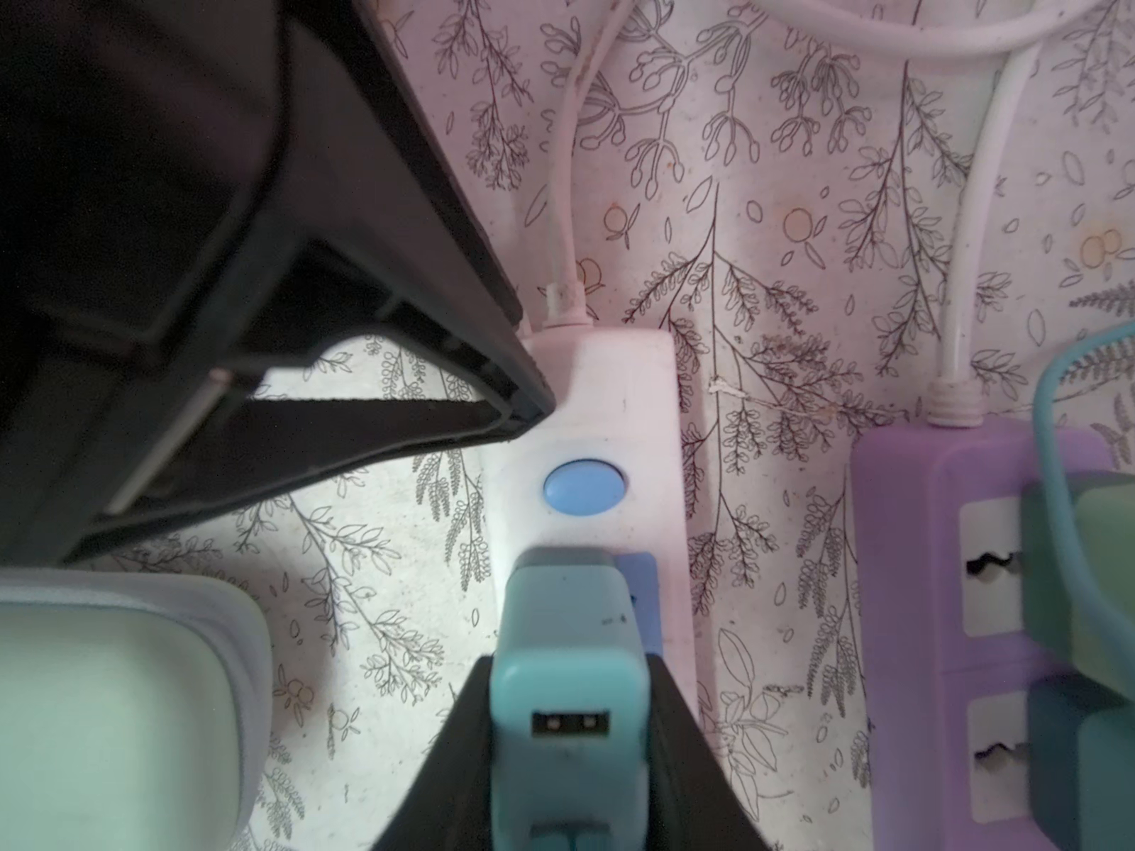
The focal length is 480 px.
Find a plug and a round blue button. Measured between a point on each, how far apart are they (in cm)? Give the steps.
Plug: pixel (569, 692), depth ≈ 7.5 cm
Round blue button: pixel (584, 486), depth ≈ 11.4 cm
Gap in the image plane ≈ 2.5 cm
Depth gap = 11.4 - 7.5 = 3.9 cm
Straight-line distance = √(gap in the image plane² + depth gap²) = √(2.5² + 3.9²) = 4.6 cm
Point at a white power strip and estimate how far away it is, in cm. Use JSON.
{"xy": [599, 398], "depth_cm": 11.5}
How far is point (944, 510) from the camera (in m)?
0.12
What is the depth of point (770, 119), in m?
0.14
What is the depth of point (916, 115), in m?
0.14
